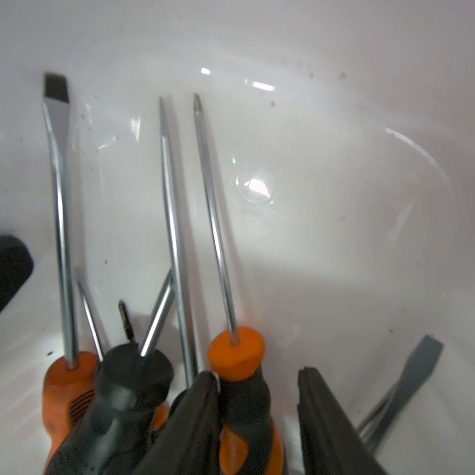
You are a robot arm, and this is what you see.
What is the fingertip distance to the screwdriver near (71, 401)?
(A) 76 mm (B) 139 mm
A
